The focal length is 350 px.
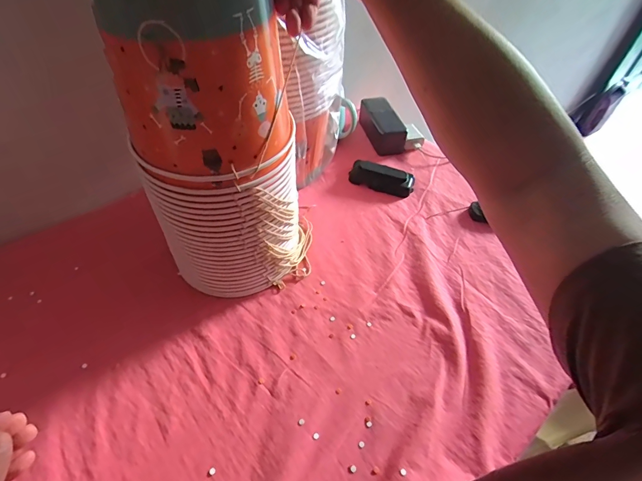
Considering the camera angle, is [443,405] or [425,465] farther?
[443,405]

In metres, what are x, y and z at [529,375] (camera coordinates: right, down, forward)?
(0.238, 0.154, 0.404)

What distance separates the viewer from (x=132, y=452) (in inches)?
13.21

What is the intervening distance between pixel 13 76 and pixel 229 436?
48.9 centimetres

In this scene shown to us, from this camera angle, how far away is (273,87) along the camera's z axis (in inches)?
11.77

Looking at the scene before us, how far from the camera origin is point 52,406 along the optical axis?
1.182 ft

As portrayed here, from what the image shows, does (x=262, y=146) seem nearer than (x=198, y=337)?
Yes

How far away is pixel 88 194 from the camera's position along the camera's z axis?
47.8 centimetres

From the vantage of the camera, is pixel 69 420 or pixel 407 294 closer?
pixel 69 420

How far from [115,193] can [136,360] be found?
238 millimetres

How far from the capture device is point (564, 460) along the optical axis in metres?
0.220

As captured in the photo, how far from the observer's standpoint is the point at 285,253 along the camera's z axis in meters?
0.431

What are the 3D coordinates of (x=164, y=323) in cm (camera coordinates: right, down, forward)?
(-19.1, 10.0, 43.2)

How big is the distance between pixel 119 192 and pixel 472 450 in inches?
20.92

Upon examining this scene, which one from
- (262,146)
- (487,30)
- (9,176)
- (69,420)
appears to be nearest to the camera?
(487,30)

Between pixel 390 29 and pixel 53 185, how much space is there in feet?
1.467

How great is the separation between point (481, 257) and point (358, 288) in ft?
0.635

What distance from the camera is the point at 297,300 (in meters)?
0.452

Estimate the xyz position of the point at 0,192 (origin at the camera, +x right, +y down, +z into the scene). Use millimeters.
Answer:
(-380, -57, 421)

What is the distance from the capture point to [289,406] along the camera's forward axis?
0.369m

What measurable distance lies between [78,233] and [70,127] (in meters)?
0.140

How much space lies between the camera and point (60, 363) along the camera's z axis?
0.391 m

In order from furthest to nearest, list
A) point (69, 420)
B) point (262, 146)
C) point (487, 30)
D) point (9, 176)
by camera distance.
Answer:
point (9, 176) > point (69, 420) > point (262, 146) > point (487, 30)
